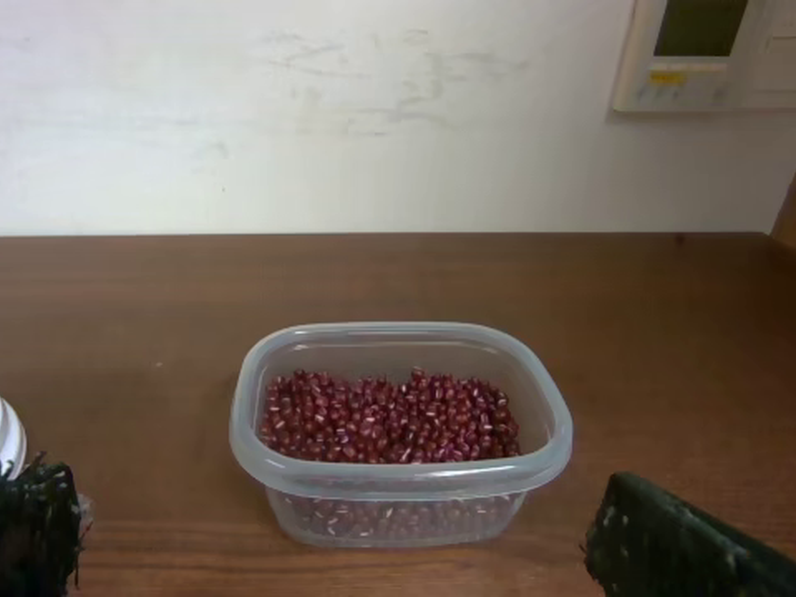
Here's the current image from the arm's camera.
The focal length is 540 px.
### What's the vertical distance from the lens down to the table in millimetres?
248

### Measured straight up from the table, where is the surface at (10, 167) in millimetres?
78

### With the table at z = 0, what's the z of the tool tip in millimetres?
171

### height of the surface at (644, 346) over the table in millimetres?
0

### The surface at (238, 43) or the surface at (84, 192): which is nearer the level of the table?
surface at (84, 192)

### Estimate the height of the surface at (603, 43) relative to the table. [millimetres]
207

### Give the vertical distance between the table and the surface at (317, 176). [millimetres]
68

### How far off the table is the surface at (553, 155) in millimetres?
92

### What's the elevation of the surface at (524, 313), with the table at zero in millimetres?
0

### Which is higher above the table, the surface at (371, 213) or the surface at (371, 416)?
surface at (371, 416)

